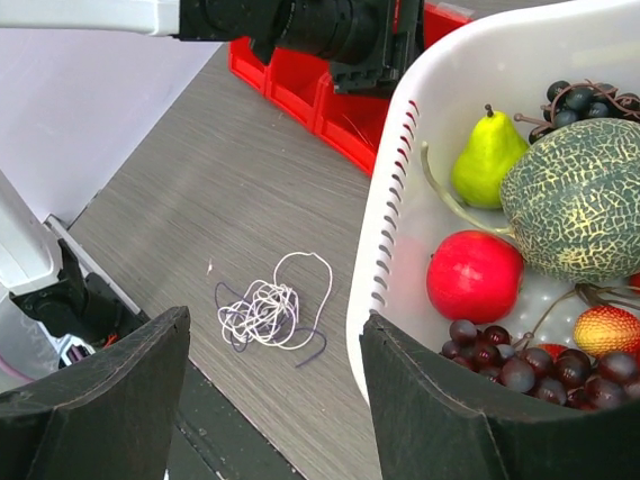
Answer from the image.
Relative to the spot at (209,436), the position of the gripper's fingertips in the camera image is higher.
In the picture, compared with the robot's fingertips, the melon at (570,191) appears higher.
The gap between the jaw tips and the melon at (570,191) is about 24.6 centimetres.
